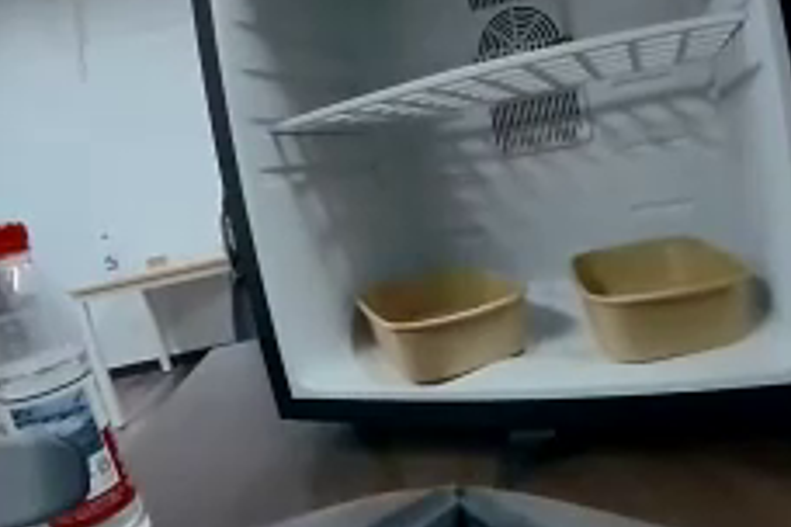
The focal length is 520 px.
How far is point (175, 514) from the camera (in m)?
0.34
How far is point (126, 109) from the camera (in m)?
3.09
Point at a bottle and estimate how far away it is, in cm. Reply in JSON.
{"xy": [36, 362], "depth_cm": 25.2}
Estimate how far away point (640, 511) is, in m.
0.27
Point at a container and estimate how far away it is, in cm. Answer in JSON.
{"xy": [660, 299], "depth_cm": 31.4}
